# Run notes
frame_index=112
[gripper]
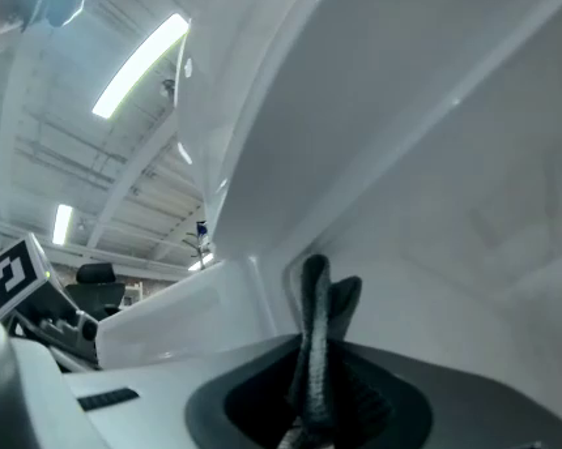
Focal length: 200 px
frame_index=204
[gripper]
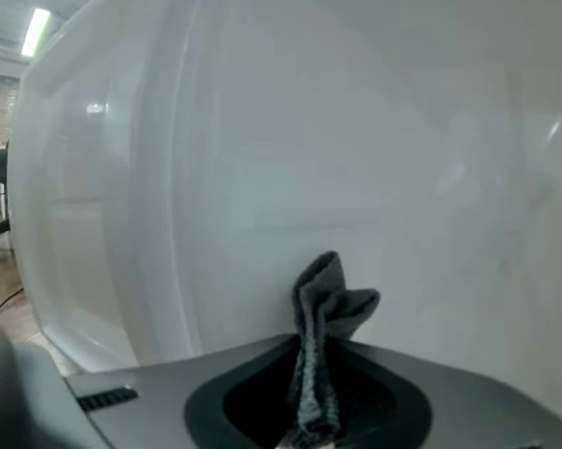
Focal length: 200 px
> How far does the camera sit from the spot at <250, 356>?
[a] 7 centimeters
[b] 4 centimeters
[a] 7 centimeters
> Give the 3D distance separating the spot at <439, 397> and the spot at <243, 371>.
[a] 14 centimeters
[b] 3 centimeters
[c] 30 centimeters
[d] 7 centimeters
[d] 7 centimeters
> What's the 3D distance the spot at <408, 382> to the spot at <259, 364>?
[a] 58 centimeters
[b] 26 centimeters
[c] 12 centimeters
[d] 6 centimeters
[d] 6 centimeters
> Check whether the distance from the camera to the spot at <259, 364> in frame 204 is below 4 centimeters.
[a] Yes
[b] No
[b] No
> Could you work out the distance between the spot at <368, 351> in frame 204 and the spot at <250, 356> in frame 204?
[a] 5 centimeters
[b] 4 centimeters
[a] 5 centimeters
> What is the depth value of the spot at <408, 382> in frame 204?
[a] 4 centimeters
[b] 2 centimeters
[a] 4 centimeters
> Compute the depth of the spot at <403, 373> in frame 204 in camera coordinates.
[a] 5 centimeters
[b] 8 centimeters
[a] 5 centimeters
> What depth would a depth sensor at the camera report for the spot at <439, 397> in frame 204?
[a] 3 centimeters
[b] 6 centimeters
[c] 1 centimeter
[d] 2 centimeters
[a] 3 centimeters
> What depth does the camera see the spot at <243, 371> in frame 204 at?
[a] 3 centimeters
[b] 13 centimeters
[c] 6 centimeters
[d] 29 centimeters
[c] 6 centimeters
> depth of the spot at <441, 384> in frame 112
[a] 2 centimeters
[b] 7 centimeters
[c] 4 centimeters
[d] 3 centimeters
[c] 4 centimeters
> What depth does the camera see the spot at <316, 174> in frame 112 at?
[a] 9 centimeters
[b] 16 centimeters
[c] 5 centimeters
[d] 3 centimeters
[a] 9 centimeters
